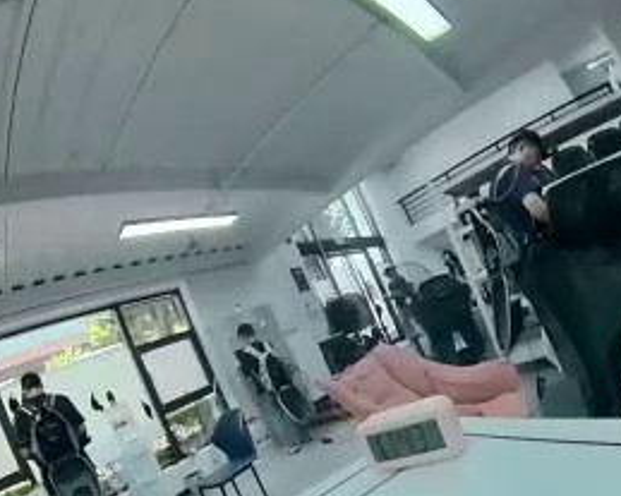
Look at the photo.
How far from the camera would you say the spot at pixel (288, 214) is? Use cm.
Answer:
roughly 469.4 cm
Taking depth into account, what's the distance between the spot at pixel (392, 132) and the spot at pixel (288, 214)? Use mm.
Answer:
roughly 1594 mm
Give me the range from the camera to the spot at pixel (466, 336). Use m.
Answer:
roughly 2.697 m
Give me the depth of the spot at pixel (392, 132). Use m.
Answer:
roughly 3.864 m
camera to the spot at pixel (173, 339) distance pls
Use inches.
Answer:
roughly 177.7 in
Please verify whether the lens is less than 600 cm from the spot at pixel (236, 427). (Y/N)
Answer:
Y
